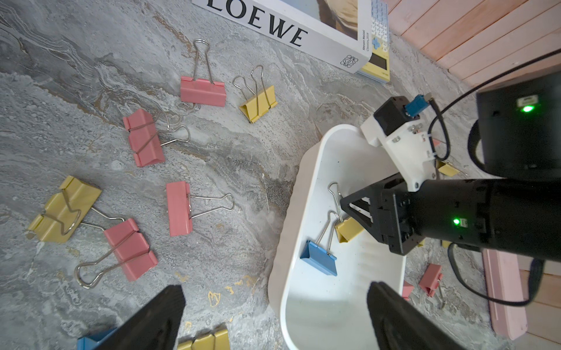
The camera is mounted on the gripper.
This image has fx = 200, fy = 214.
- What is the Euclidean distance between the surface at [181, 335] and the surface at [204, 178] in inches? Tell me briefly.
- Looks like 6.1 in.
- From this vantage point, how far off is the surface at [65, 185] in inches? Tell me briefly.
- Roughly 6.9 in.
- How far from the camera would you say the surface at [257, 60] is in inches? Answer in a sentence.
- The surface at [257, 60] sits about 10.9 in away.
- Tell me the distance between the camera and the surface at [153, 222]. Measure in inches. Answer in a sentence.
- Its depth is about 8.1 in.
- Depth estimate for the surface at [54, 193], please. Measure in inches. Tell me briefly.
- Roughly 7.0 in.
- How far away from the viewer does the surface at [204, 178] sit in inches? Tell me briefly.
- About 9.1 in from the camera.
